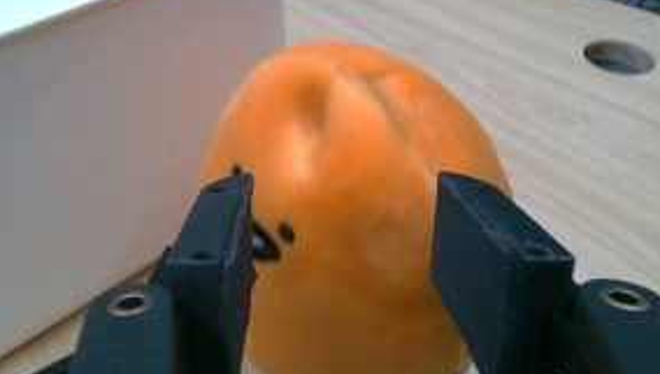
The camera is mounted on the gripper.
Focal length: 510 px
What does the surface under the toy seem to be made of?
Light wood or wood-look laminate

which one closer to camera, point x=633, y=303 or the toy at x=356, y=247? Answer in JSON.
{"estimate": "point x=633, y=303"}

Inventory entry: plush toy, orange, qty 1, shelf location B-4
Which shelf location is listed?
B-4

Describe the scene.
A soft orange toy with a small black face sits between two dark gripper jaws. It is on a pale wood-grain surface with a round hole in it, and a plain whitish panel stands on the left.

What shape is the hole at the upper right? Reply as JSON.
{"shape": "round"}

